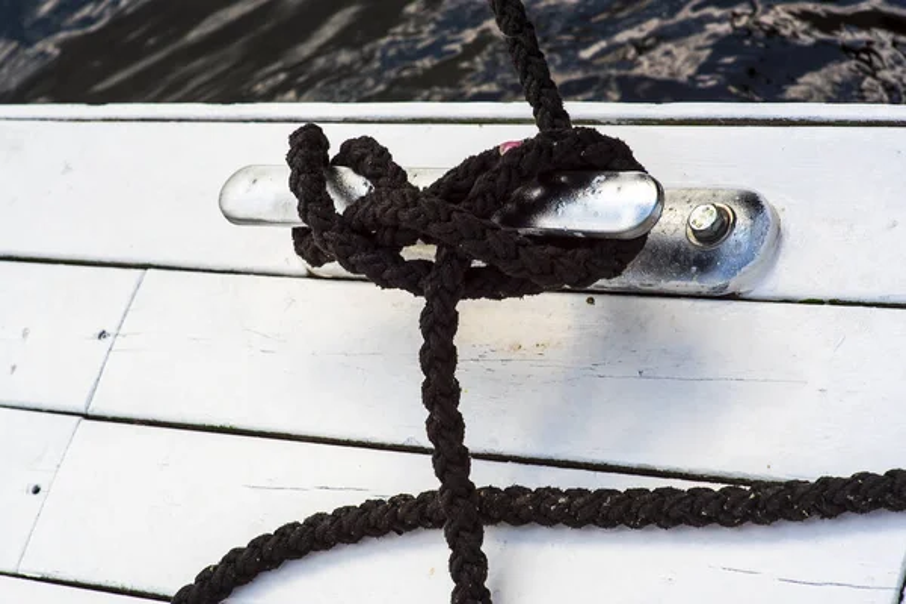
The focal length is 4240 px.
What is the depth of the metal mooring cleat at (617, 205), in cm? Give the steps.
Endpoints: (219, 209), (779, 241)
True size ≈ 28.0 cm
Apparent size = sqrt((779 - 219)^2 + (241 - 209)^2) = 561 px
Distance from the camera = focal length * true size / apparent size = 4240 * 28.0 / 561 = 211.6 cm
